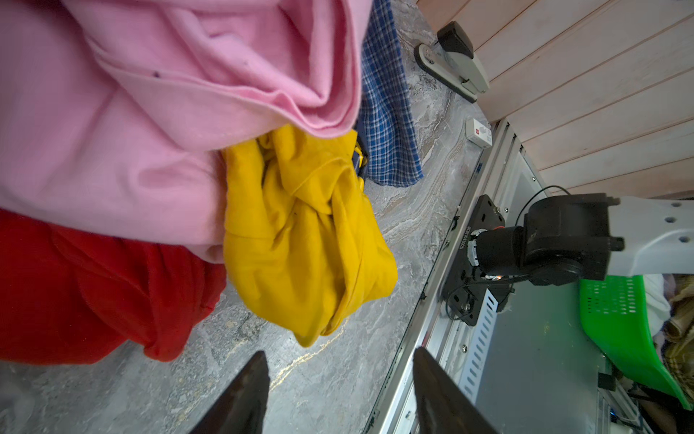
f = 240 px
Roughly how far is the pink shirt at (150, 112) from the bright red garment at (75, 286) in the actual scene? 11.5 centimeters
What's the depth to the spot at pixel (605, 384)? 55.4 centimeters
need distance the mustard-yellow shirt at (300, 232) to the spot at pixel (542, 415) 54.8 centimeters
Do you think the bright red garment at (75, 286) or the pink shirt at (150, 112) is closer to the camera? the pink shirt
